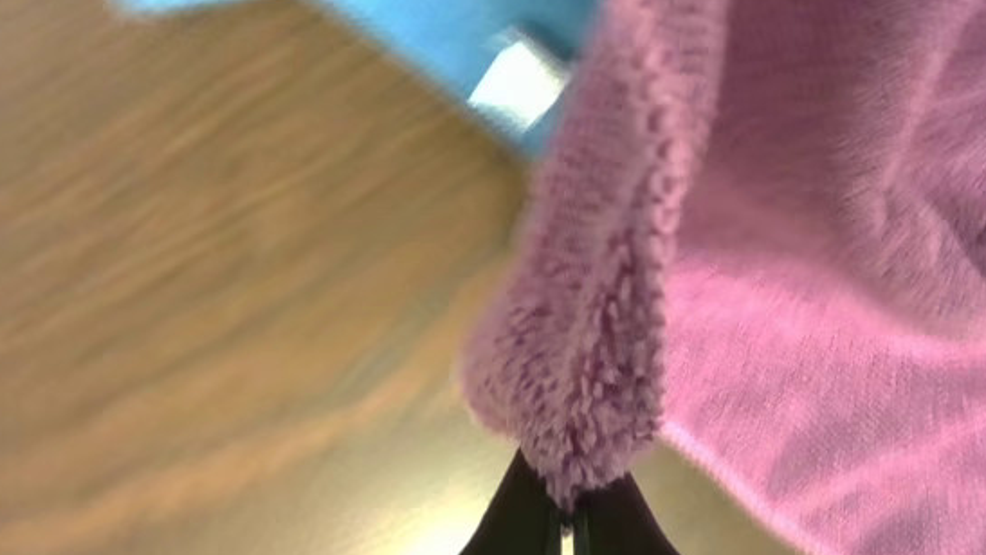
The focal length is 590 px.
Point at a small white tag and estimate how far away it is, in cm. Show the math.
Pixel: (518, 90)
Opposite edges: (491, 67), (550, 106)
Span in pixels = sqrt((550 - 491)**2 + (106 - 67)**2) = 71 px
Physical span ~ 2.2 cm
Depth = focal length * physical span / span in pixels = 590 * 2.2 / 71 = 18.3 cm
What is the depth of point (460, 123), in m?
0.187
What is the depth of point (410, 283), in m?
0.188
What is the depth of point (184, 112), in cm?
19.4
